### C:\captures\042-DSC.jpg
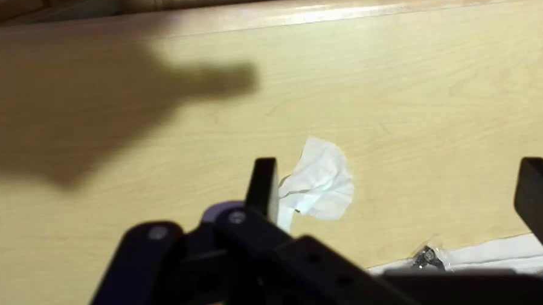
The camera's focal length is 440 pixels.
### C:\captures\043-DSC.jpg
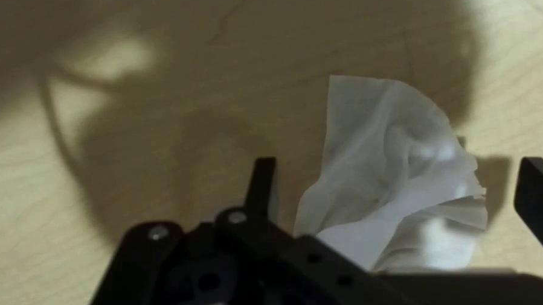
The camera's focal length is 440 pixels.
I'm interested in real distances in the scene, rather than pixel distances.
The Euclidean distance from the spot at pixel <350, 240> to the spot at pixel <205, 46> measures 0.123 m.
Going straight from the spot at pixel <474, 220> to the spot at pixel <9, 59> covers 0.259 m.
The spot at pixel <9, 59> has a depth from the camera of 0.248 m.
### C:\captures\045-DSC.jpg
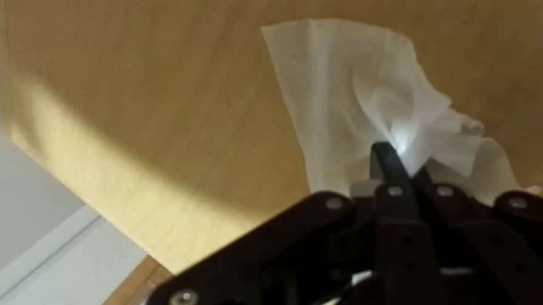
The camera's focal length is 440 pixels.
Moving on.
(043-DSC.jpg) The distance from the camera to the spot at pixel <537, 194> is 0.138 m.
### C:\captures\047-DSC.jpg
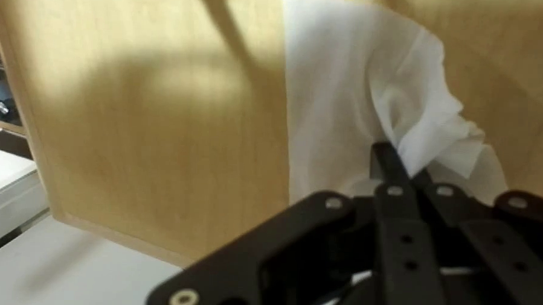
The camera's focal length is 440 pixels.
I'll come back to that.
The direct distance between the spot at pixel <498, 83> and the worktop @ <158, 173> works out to 0.179 m.
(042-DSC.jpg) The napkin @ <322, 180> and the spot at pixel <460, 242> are 0.260 m apart.
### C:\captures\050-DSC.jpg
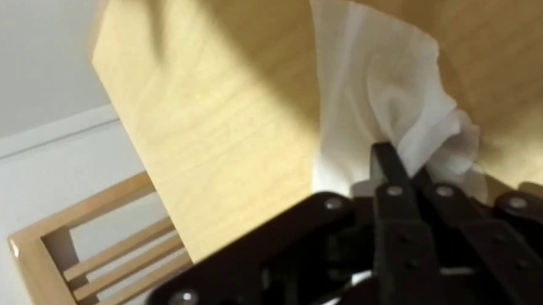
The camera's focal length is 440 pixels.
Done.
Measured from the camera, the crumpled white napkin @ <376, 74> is 0.154 m away.
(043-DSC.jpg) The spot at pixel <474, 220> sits 0.224 m from the camera.
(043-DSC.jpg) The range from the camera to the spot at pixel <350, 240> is 0.221 m.
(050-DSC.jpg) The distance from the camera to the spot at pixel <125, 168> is 1.106 m.
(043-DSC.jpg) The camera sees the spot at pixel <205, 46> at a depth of 0.229 m.
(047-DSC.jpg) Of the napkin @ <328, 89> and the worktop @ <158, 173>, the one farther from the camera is the worktop.
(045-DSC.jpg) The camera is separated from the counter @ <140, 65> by 0.231 m.
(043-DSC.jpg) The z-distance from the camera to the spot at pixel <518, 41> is 0.203 m.
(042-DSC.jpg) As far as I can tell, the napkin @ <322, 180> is 0.603 m from the camera.
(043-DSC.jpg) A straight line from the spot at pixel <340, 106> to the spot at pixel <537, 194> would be 0.110 m long.
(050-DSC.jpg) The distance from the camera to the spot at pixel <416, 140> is 0.145 m.
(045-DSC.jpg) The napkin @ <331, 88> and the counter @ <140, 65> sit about 0.113 m from each other.
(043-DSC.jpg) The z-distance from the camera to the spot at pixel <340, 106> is 0.228 m.
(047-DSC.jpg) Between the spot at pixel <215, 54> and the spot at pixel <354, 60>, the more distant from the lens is the spot at pixel <215, 54>.
